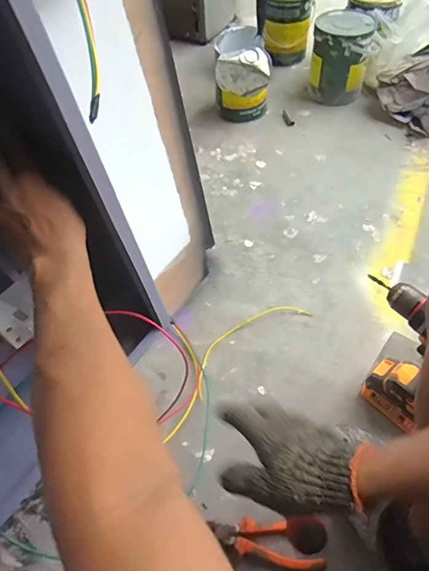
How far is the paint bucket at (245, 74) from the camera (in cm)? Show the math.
Edge pixels: (241, 26), (243, 122)
Actual span ≈ 27.5 cm
Span in the image = √((243 - 241)² + (122 - 26)²) = 96 px
Focal length ≈ 410 px
Distance from the camera = focal length × actual span / span in the image = 410 × 27.5 / 96 = 117.4 cm
